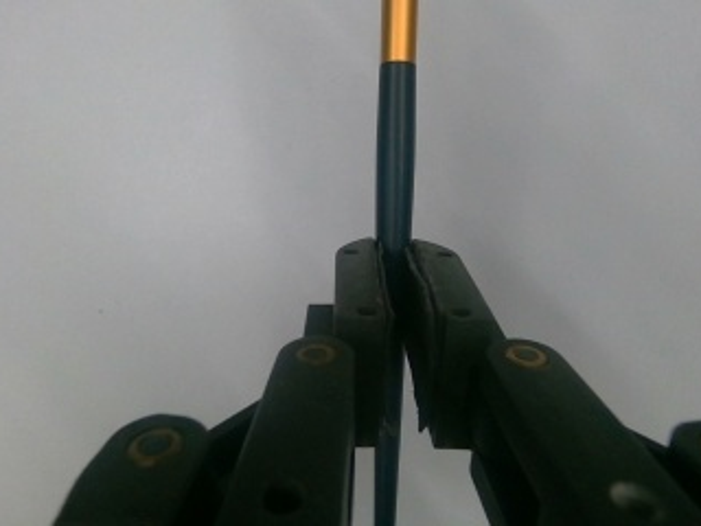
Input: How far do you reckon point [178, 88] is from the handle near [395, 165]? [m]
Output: The distance is about 0.110 m.
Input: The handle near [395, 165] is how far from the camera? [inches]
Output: I'd say 3.3 in.
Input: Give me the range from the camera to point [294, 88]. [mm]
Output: I'd estimate 159 mm.
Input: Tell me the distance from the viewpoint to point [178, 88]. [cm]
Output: 16.1 cm.
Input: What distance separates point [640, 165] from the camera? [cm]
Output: About 15.2 cm from the camera.
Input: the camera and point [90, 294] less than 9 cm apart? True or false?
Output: false
